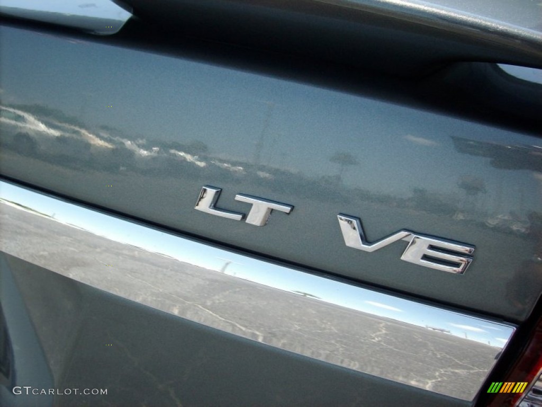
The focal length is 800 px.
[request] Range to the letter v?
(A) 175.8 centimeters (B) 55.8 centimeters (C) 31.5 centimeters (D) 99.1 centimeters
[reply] (B)
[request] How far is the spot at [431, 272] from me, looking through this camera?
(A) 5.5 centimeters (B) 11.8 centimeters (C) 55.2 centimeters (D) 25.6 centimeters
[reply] (C)
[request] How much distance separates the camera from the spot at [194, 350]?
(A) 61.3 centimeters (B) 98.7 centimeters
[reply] (A)
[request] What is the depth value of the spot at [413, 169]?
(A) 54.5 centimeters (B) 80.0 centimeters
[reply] (A)
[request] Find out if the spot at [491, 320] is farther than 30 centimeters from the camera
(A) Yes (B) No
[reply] (A)
